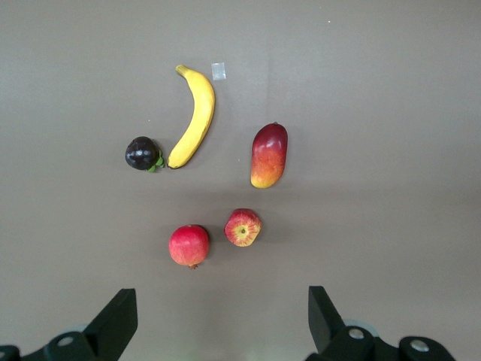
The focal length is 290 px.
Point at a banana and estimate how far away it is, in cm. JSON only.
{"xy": [184, 150], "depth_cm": 53.8}
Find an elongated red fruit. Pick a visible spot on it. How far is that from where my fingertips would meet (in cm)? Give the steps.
Where the fingertips would meet: pixel (224, 293), depth ≈ 16.4 cm
Elongated red fruit: pixel (269, 144), depth ≈ 51.1 cm
Forward = object depth - fingertip depth = 51.1 - 16.4 = 34.7 cm
Right of the fingertips ≈ 5.7 cm
Down from the fingertips ≈ -13.0 cm
Total distance = √(forward² + right² + down²) = √(34.7² + 5.7² + (-13.0)²) = 37.5 cm
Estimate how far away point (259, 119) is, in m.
0.555
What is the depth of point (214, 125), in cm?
56.2
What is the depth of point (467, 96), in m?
0.529
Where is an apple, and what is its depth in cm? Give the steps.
Position in the image: (243, 226)
Edge pixels: (233, 243), (252, 210)
Size in the image = √((252 - 233)² + (243 - 210)²) = 38 px
Physical size ≈ 7.3 cm
Distance from the camera = focal length · physical size / size in the image = 290 · 7.3 / 38 = 55.7 cm
